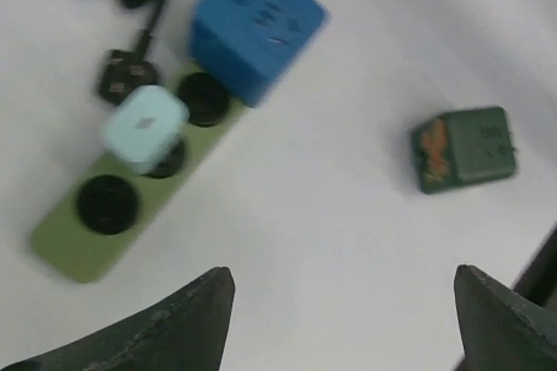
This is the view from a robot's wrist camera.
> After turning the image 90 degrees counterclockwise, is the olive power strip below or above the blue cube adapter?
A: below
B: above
A
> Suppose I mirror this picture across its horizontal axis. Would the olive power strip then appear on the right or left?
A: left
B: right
A
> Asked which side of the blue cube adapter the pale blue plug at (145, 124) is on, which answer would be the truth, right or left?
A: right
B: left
B
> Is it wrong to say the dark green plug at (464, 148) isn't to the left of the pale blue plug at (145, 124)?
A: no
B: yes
A
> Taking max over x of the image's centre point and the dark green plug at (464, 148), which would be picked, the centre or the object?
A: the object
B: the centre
A
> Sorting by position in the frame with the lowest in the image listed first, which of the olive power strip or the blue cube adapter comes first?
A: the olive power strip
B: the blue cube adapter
A
